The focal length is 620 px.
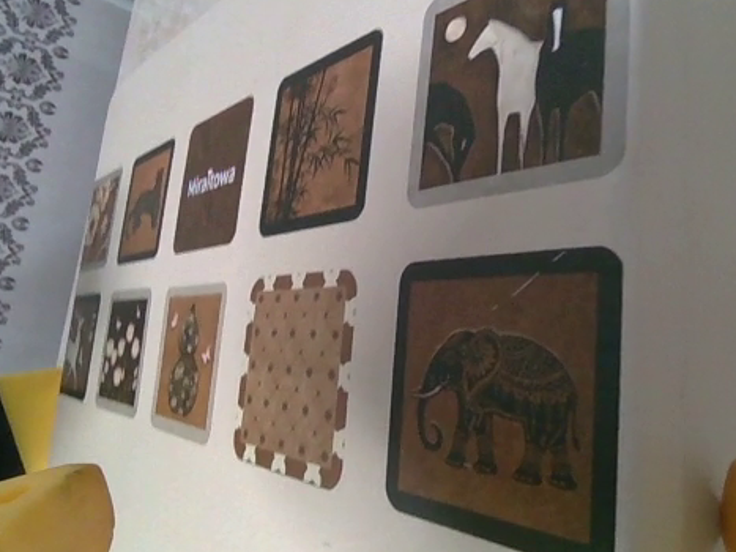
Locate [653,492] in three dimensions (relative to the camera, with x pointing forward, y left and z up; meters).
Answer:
(0.074, -0.035, -0.027)

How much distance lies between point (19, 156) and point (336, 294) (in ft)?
2.038

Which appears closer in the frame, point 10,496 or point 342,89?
point 10,496

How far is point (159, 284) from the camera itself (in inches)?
7.37

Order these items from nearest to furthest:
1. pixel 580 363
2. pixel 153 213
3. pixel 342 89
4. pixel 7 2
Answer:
pixel 580 363, pixel 342 89, pixel 153 213, pixel 7 2

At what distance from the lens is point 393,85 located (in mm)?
117

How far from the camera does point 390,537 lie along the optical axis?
0.099 meters

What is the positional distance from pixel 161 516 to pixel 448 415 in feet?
0.333

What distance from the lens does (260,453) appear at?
130 mm

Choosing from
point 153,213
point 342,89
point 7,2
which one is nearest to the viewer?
point 342,89

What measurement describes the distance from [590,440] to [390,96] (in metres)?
0.072

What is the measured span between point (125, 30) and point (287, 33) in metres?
0.611

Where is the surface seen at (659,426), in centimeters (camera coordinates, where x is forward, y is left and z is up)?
(7.6, -3.7, -1.9)

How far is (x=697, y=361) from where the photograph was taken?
8.5cm

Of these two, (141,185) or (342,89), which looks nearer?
(342,89)

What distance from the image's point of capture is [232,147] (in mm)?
165

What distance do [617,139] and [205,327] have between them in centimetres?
11.2

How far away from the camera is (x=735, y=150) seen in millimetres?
100

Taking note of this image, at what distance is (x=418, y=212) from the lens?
0.105 meters

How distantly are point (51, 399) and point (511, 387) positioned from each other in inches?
9.82

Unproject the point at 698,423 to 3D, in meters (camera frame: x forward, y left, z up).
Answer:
(0.083, -0.046, -0.021)

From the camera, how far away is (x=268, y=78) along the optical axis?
6.15 inches

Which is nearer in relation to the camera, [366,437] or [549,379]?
[549,379]
